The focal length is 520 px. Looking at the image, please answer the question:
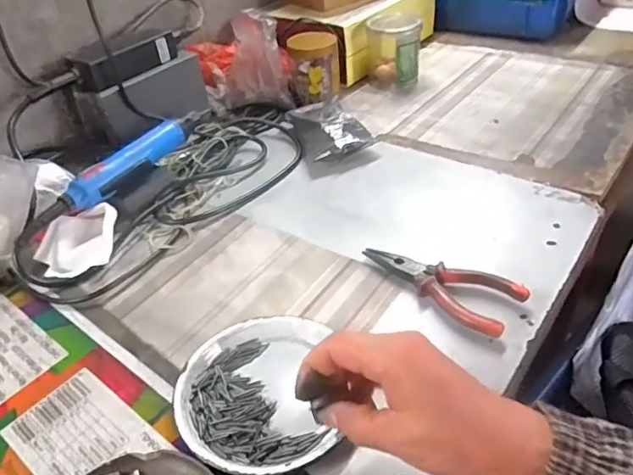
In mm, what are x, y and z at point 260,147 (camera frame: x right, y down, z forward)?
(-74, -119, 683)

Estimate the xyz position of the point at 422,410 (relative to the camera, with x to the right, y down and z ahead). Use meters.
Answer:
(0.054, 0.088, 0.266)

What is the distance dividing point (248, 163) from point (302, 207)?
0.429 feet

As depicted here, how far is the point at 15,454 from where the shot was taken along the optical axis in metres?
0.36

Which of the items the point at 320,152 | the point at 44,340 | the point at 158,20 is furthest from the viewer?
the point at 158,20

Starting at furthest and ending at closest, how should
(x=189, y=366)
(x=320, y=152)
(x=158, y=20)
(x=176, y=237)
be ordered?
(x=158, y=20) → (x=320, y=152) → (x=176, y=237) → (x=189, y=366)

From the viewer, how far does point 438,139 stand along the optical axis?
0.68 m

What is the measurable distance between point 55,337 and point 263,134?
0.39 metres

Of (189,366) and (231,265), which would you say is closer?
(189,366)

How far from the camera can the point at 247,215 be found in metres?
0.57

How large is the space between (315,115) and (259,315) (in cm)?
33.1

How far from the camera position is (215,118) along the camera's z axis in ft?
2.54

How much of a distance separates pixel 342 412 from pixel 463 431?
0.07 m

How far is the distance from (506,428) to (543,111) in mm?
573

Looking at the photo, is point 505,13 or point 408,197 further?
point 505,13

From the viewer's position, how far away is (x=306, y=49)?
2.426 feet

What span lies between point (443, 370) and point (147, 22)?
689mm

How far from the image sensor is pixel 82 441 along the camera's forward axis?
0.37 metres

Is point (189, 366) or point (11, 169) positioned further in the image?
point (11, 169)

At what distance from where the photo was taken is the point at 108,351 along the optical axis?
0.43m

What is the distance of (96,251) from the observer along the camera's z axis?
1.719 feet

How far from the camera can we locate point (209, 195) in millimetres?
611

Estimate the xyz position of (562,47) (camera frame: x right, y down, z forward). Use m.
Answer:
(0.431, -0.334, 0.909)
